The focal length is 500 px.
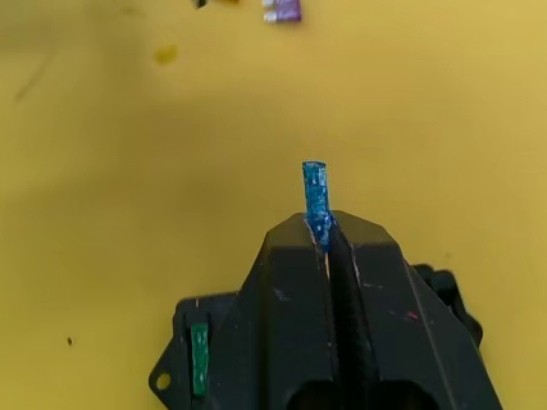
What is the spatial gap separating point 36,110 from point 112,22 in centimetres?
5.8

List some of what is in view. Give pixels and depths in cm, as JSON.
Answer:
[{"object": "teal-blue fuse", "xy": [313, 190], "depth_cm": 10.2}]

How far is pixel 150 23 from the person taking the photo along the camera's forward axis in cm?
24.0

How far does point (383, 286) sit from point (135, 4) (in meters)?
0.223

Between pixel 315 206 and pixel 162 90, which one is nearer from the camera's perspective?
pixel 315 206

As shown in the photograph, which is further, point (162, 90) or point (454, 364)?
point (162, 90)

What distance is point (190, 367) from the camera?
15.2cm

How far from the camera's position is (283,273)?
0.072 meters

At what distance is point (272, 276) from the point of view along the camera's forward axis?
71mm

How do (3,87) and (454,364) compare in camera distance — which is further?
(3,87)

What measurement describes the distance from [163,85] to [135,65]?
1.8 centimetres

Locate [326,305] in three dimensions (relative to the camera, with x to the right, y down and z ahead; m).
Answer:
(0.007, 0.013, 0.067)

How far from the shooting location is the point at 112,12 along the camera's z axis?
0.242m

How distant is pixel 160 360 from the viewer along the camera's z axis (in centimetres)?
16.5

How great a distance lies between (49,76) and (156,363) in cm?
13.9

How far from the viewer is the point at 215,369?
0.209ft

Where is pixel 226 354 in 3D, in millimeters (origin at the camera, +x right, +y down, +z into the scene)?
(-6, 19, 65)

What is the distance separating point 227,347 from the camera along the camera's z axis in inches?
2.58
